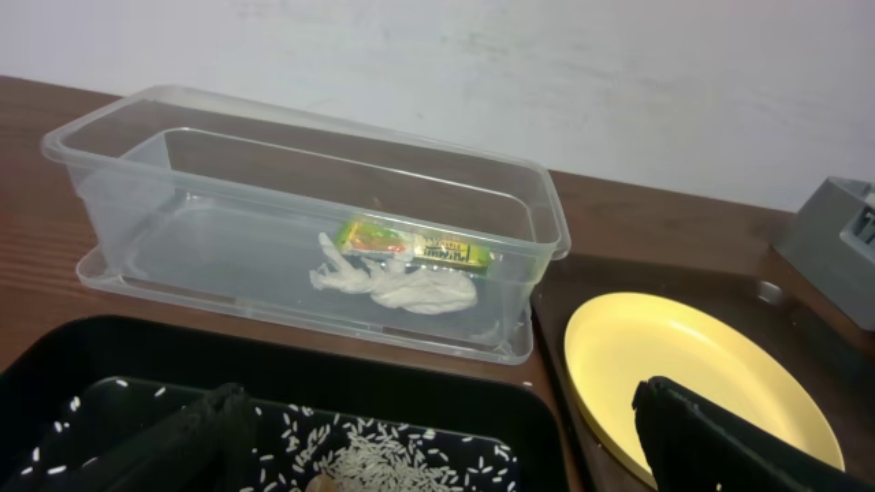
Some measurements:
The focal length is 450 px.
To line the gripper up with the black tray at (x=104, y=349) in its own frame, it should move 18 cm left and 8 cm down.
